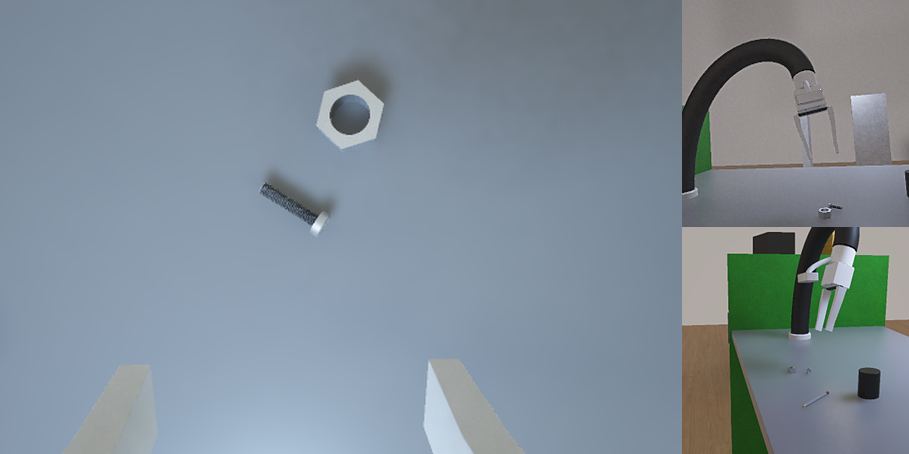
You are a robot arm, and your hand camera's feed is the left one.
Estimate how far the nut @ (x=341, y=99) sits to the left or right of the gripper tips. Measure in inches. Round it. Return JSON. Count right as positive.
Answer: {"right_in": 1}
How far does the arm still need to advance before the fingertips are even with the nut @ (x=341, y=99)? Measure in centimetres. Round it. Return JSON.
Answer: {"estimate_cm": 13}
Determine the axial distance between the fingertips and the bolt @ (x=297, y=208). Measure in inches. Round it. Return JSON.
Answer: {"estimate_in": 5}
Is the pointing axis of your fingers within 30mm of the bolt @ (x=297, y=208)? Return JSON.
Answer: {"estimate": true}
